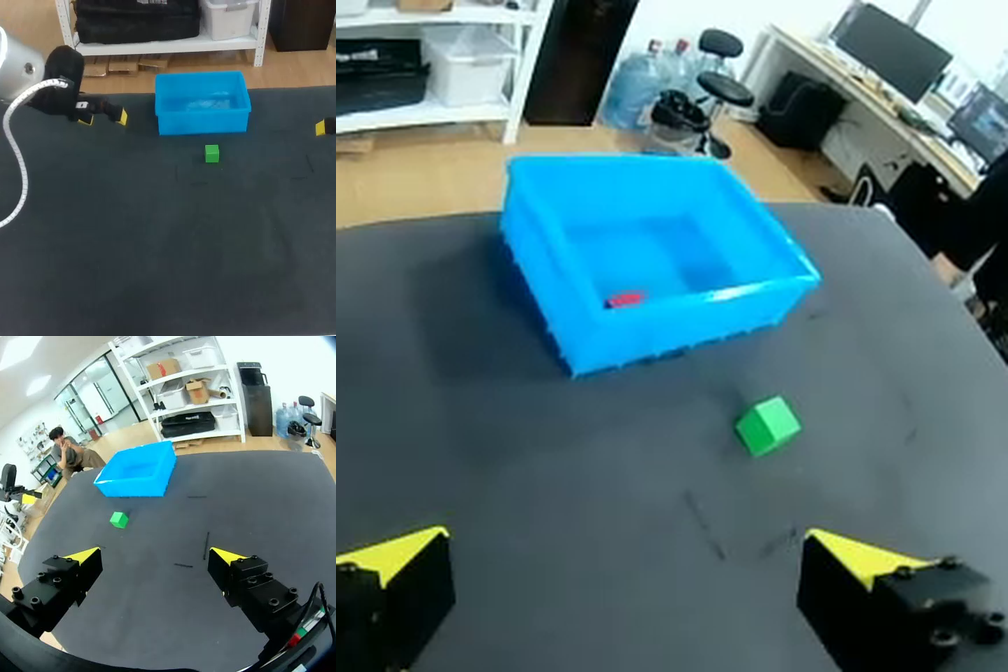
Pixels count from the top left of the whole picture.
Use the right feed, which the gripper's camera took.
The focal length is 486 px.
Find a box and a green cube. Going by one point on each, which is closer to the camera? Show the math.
Box: at (662, 254), depth: about 43.9 cm
Green cube: at (765, 422), depth: about 32.9 cm
Comparison: 32.9 < 43.9
Closer: green cube
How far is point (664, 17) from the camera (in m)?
1.86
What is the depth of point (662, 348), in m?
0.36
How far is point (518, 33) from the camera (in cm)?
150.1
